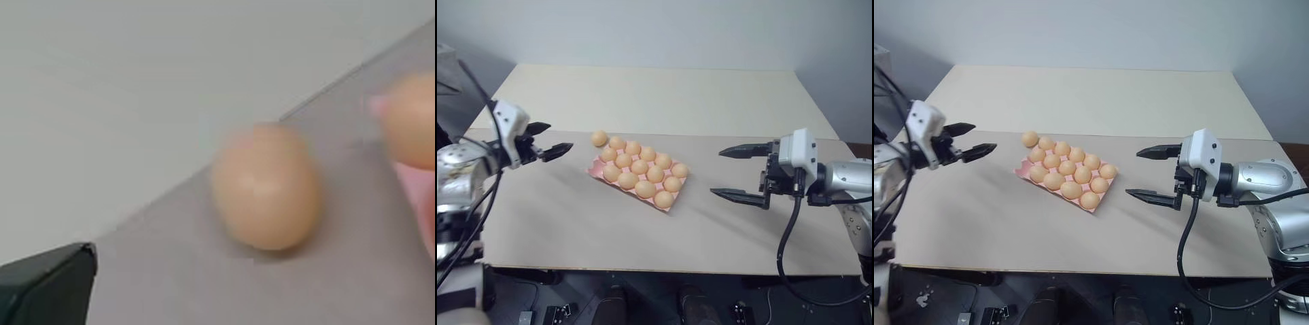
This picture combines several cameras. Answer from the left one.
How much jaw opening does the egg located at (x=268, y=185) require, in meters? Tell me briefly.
0.037 metres
